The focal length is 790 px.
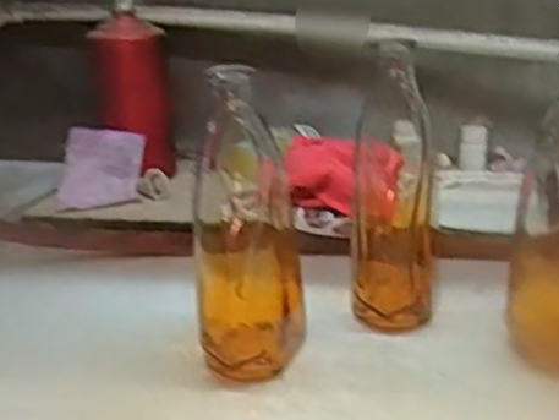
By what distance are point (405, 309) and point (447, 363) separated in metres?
0.055

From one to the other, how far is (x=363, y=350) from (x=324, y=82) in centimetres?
48.8

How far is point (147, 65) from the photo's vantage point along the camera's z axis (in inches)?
35.35

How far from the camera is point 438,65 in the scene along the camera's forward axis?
2.691ft

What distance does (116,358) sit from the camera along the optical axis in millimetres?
602

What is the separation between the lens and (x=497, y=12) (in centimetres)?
94.8

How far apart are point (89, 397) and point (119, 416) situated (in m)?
0.031

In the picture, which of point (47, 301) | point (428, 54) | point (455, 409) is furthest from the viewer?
point (428, 54)

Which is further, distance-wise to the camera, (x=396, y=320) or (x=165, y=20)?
(x=165, y=20)

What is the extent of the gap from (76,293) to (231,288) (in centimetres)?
17.6

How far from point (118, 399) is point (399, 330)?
0.728 ft

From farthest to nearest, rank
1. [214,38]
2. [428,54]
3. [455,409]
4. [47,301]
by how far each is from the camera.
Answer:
[214,38]
[428,54]
[47,301]
[455,409]

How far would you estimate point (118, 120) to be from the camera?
3.084ft

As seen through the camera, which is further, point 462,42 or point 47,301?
point 462,42

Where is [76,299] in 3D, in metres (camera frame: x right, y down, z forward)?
(-0.172, 0.076, 0.672)

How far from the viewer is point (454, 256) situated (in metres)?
0.729

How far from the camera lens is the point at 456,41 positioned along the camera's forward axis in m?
0.831

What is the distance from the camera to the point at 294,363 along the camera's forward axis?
1.938 ft

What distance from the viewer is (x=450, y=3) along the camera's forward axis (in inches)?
37.15

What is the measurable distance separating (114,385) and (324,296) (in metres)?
0.190

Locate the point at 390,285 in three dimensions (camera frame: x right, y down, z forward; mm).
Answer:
(88, 60, 617)

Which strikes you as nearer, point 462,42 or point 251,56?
point 462,42

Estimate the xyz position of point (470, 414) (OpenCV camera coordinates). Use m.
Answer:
(0.126, 0.135, 0.518)
